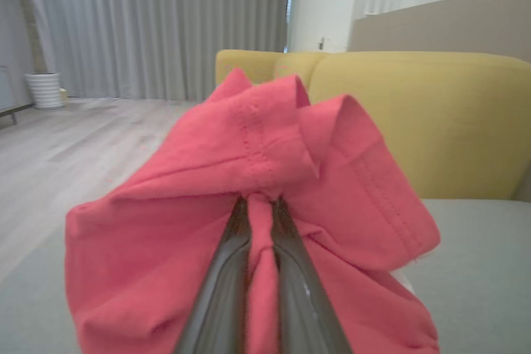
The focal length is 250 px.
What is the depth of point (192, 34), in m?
3.261
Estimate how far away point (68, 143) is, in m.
1.768
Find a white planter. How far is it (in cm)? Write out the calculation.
Pixel: (42, 82)
Endpoints: (32, 92), (59, 88)
Apparent span = sqrt((59 - 32)^2 + (92 - 88)^2) = 27 px
Actual span: about 28.7 cm
Distance from the camera = focal length * actual span / apparent span = 250 * 28.7 / 27 = 265.7 cm
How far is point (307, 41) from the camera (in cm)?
252.5
